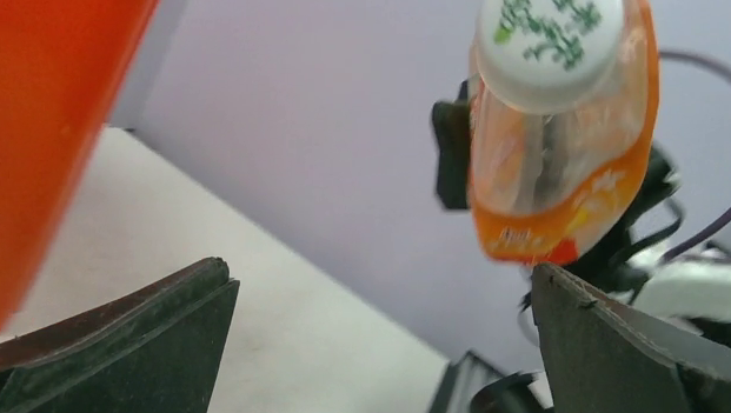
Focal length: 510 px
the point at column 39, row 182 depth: 39.0 cm.
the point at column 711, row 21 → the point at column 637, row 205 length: 55.5 cm.
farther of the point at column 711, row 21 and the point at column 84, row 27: The point at column 711, row 21.
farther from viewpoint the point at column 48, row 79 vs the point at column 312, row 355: The point at column 312, row 355.
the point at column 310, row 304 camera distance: 74.5 cm.
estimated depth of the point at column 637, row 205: 35.9 cm.
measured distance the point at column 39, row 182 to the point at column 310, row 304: 42.2 cm.
